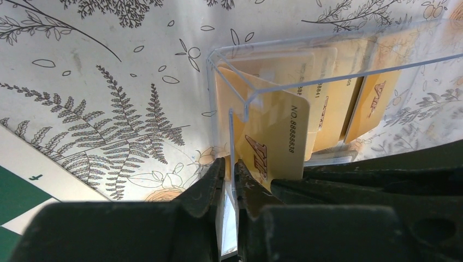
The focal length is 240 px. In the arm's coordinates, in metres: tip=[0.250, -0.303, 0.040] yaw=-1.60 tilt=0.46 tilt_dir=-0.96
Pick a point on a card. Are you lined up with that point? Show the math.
Card: at (377, 91)
Spot straight below the gripper: (214, 137)
Gap right in the image ≈ 0.129 m
Gap up in the image ≈ 0.023 m
Image right, in the arm's axes = (cos(yaw), sin(yaw)) = (cos(-1.60), sin(-1.60)) = (-0.029, -1.000)
Image up, in the arm's axes = (-sin(yaw), cos(yaw)) = (1.000, -0.029)
Move = gap right × image right + gap up × image up = 0.129 × (-0.029, -1.000) + 0.023 × (1.000, -0.029) = (0.019, -0.130) m
New position = tip + move = (0.250, -0.303) + (0.019, -0.130) = (0.269, -0.433) m
Length of the move = √(0.019² + (-0.130)²) = 0.131 m
Lined up (within 0.02 m)? 0.131 ≥ 0.02, so no
